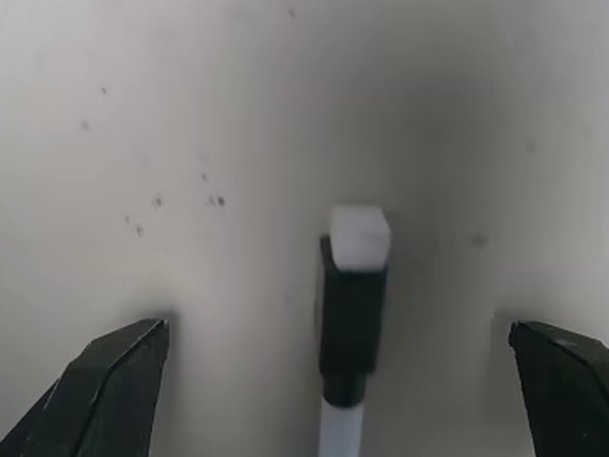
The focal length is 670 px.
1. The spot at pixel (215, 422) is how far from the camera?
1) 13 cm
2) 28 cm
1
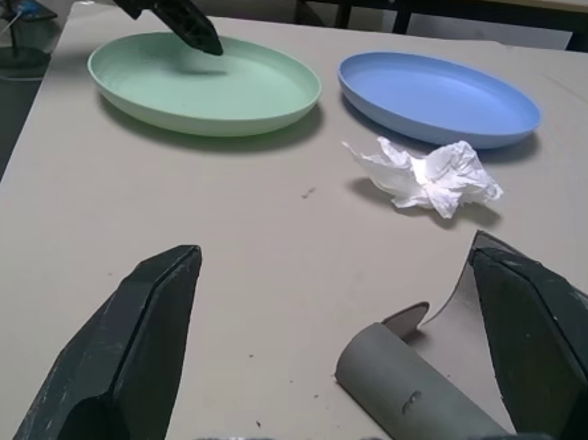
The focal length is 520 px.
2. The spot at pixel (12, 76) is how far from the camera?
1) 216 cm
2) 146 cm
1
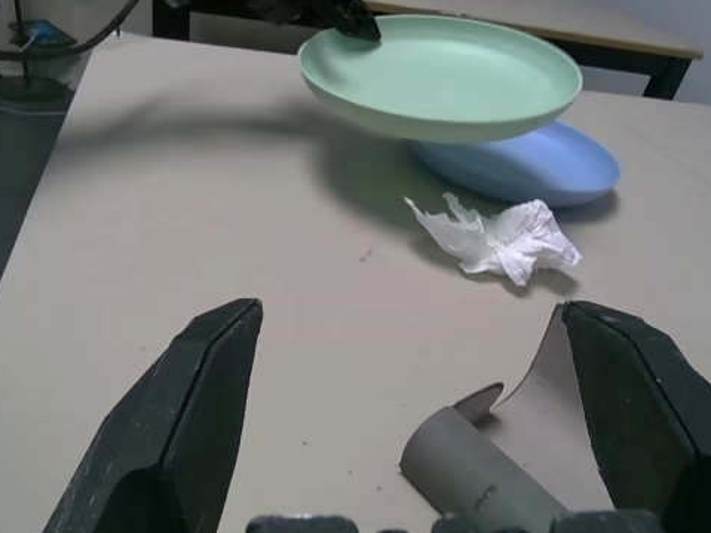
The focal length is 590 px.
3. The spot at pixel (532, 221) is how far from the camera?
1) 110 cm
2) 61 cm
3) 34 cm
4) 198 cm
3
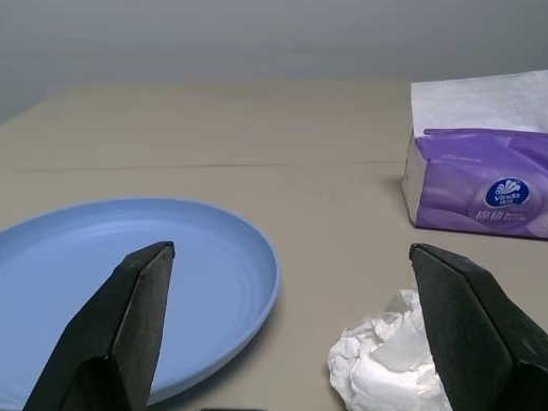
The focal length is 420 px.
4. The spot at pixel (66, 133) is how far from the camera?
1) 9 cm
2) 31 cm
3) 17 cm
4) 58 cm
4
